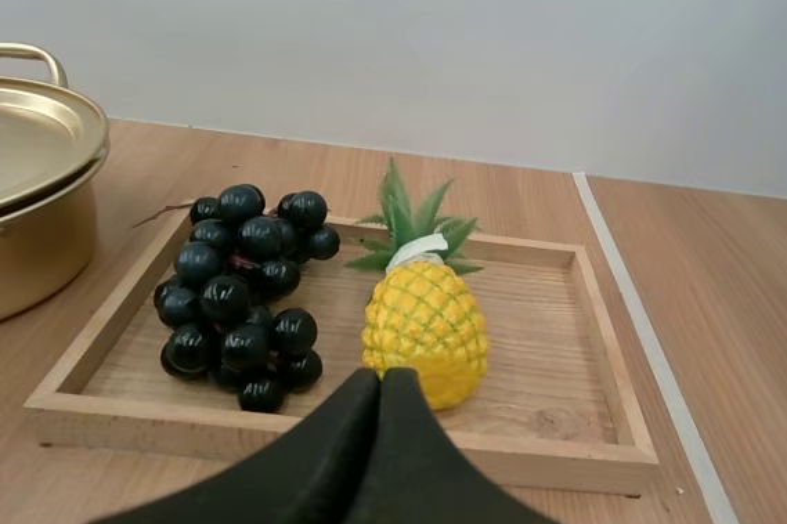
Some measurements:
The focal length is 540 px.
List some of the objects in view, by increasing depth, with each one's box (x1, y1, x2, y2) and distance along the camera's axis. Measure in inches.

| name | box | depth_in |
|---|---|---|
| yellow toy pineapple | [350, 159, 490, 409] | 8.9 |
| black grape bunch | [154, 184, 340, 412] | 10.4 |
| wooden tray | [25, 210, 657, 495] | 10.5 |
| gold metal pot | [0, 43, 108, 319] | 11.6 |

